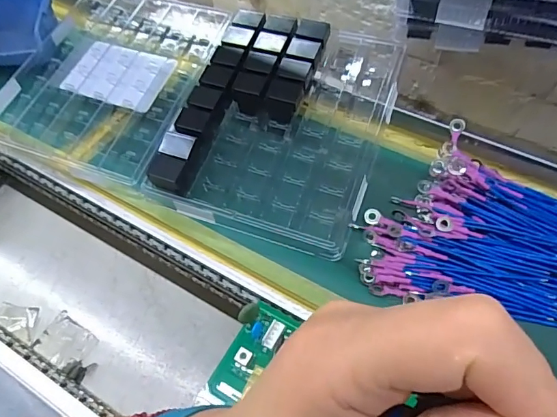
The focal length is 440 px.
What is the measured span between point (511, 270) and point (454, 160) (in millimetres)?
98

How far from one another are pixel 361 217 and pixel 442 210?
6.5cm

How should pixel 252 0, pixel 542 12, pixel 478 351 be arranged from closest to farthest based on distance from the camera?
pixel 478 351 < pixel 542 12 < pixel 252 0

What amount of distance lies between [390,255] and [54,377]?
26.2cm

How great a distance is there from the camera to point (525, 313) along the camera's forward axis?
1.011ft

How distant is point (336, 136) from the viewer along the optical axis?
15.13 inches

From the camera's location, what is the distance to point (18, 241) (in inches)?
20.08

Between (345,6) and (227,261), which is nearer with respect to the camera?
(227,261)

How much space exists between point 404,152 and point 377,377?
0.332 metres

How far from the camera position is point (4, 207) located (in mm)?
542

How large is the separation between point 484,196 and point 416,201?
0.172 ft

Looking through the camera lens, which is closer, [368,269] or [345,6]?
[368,269]

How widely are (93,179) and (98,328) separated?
0.515ft

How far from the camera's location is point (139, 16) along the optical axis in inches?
18.72

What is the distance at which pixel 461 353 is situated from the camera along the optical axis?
9.0cm

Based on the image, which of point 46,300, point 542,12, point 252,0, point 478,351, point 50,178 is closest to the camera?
point 478,351

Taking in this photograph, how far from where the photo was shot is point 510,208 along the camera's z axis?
13.69 inches

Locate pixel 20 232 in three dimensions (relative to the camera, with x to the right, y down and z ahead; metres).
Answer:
(-0.300, 0.028, 0.518)

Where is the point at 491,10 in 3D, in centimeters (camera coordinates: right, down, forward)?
(15.6, -14.6, 32.7)

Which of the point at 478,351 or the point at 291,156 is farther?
the point at 291,156

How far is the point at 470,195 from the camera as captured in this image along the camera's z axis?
35.6 cm

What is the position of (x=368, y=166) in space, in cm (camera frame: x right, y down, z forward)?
(7.5, -3.5, 36.9)

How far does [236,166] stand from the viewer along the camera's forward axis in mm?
381
